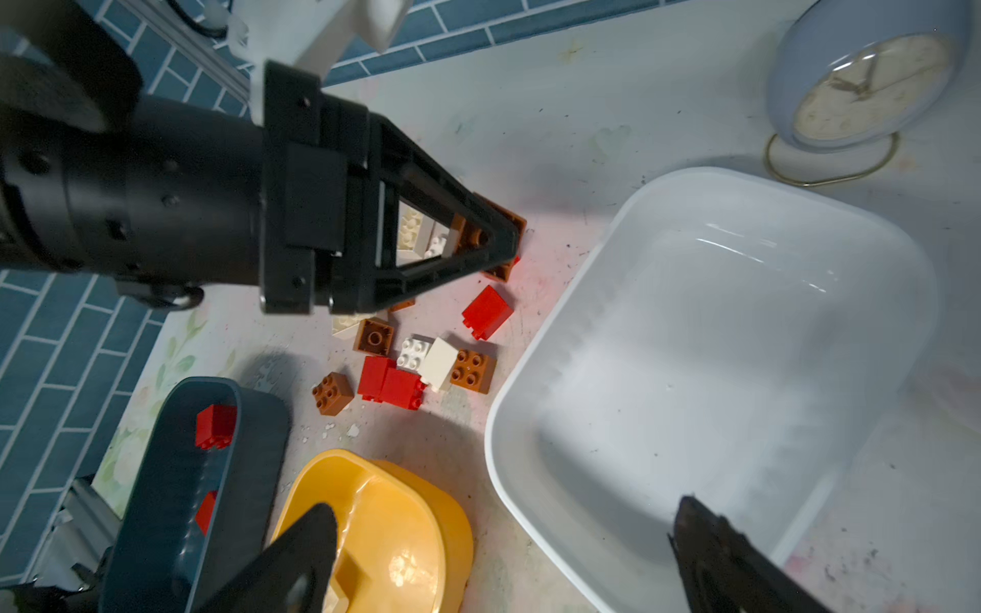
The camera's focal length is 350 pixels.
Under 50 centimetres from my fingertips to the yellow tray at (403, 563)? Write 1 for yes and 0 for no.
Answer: 1
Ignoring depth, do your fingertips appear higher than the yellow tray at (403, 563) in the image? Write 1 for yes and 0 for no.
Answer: 1.
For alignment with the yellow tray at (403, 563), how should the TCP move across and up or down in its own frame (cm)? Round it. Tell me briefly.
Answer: It's 8 centimetres to the left and 23 centimetres down.
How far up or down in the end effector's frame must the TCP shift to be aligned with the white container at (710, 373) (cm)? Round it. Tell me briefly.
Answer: Shift 6 centimetres down.
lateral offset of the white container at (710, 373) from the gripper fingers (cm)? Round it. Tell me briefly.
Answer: Approximately 16 centimetres to the right.
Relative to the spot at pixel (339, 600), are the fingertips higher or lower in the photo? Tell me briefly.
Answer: The fingertips are higher in the photo.
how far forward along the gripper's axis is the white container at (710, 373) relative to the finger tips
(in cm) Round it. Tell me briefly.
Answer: 14 centimetres ahead.
